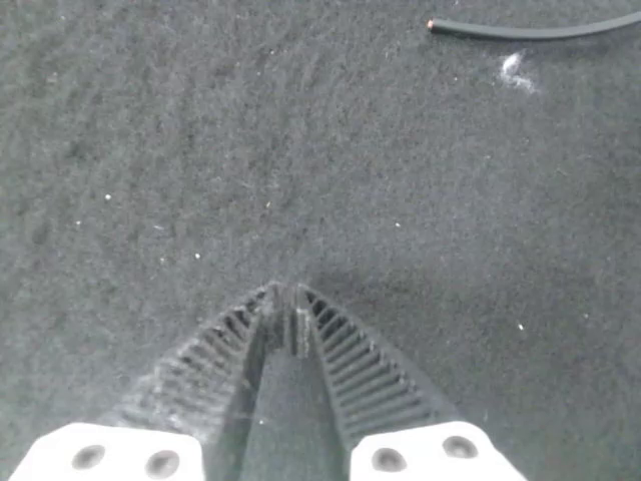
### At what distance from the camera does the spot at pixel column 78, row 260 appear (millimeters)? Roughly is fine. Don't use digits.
One hundred forty millimetres.

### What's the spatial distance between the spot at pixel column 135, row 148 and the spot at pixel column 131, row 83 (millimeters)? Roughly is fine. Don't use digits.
Twenty-one millimetres.

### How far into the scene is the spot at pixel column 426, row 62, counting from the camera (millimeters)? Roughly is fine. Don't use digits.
One hundred forty millimetres.

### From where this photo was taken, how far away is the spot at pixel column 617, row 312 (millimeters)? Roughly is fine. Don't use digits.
One hundred thirty-five millimetres.

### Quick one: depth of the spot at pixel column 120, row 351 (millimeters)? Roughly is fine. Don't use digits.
One hundred thirty-eight millimetres.

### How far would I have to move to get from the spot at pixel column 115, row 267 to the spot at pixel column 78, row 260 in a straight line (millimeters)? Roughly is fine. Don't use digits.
Twelve millimetres.

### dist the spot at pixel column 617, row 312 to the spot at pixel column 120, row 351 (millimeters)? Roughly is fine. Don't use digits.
One hundred forty-nine millimetres.

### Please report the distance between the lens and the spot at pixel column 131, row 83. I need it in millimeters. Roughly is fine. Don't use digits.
One hundred forty-two millimetres.

